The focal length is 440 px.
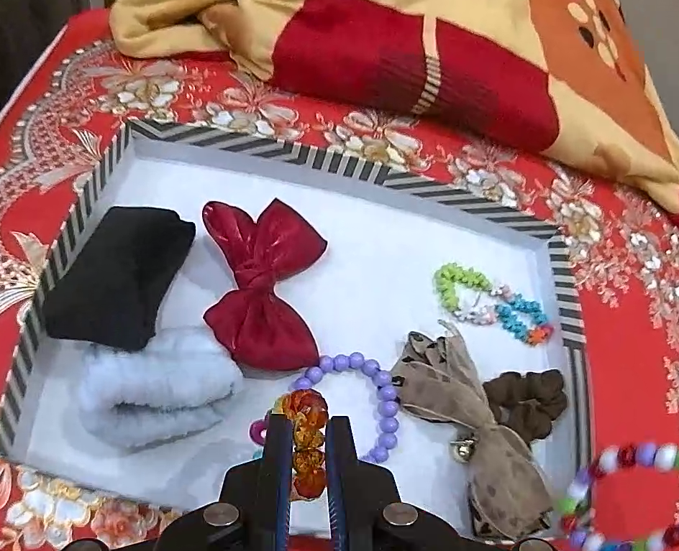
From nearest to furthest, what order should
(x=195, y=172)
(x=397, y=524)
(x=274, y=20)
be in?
(x=397, y=524)
(x=195, y=172)
(x=274, y=20)

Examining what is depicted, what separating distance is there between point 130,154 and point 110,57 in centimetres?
16.1

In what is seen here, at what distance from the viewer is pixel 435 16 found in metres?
0.383

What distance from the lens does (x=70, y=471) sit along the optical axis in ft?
0.593

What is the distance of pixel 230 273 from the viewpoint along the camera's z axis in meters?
0.263

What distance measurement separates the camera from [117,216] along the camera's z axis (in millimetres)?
217

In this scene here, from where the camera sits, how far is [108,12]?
37.3 cm

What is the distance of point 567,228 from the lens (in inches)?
15.00

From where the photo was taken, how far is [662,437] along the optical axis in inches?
11.68

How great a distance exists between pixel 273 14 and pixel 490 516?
0.414 m

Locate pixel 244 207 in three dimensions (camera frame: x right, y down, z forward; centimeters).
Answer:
(-6.3, -4.6, 29.0)

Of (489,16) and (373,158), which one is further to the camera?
(489,16)

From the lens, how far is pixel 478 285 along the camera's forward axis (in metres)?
0.305

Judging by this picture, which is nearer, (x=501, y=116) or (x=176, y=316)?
(x=176, y=316)

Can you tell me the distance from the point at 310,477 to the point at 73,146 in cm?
30.2

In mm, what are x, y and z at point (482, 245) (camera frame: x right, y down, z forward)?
(110, -25, 331)

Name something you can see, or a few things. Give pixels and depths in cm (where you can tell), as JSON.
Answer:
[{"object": "purple bead bracelet", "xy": [369, 395]}, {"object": "red satin bow", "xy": [265, 287], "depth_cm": 24.0}, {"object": "small bell", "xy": [463, 450], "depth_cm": 23.6}, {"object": "brown scrunchie", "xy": [527, 402], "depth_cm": 25.3}, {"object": "patchwork blanket", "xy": [419, 0], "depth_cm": 38.5}, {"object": "black folded cloth", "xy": [121, 280], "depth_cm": 18.5}]

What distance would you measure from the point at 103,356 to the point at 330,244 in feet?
0.531
